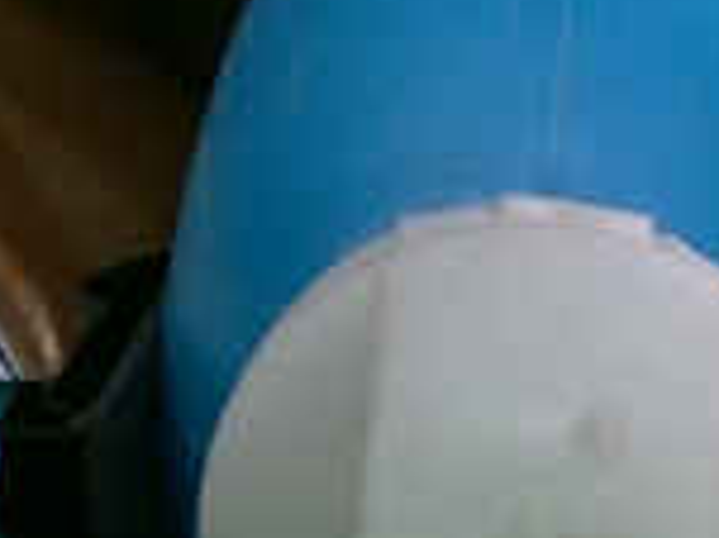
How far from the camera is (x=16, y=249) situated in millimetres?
118

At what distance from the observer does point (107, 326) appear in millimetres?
93

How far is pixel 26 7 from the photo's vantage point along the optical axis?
0.171 m

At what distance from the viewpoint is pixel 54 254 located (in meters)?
0.121

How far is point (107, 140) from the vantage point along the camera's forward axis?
17.2 cm

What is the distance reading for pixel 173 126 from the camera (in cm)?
21.8

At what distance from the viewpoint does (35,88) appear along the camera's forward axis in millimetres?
156
